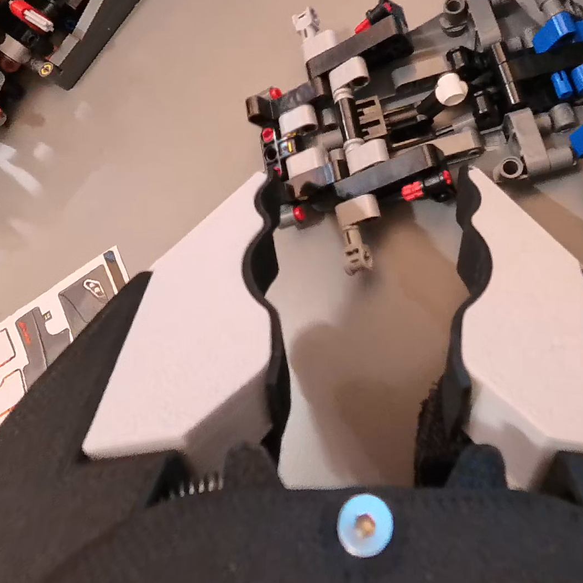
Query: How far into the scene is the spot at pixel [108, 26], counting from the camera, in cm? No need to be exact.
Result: 21 centimeters
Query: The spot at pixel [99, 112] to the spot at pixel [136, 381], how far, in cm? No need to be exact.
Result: 18 centimeters
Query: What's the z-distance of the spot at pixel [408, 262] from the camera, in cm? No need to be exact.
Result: 15 centimeters
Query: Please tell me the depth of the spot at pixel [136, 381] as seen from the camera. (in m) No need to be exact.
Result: 0.08 meters
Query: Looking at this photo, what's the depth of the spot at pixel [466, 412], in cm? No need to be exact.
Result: 7 centimeters
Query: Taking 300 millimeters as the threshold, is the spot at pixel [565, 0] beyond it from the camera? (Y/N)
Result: N
